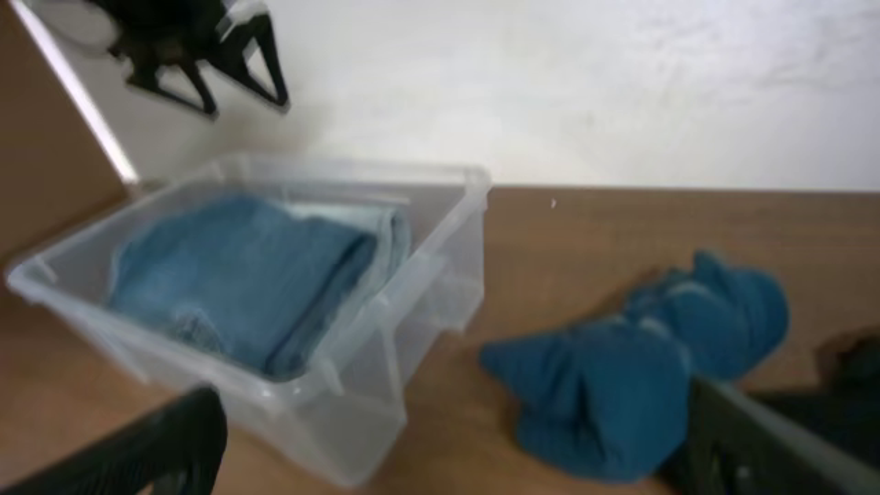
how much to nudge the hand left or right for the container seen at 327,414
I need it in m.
Close to 0.067 m to the left.
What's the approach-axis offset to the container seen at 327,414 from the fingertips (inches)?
The container seen at 327,414: 5.3 in.
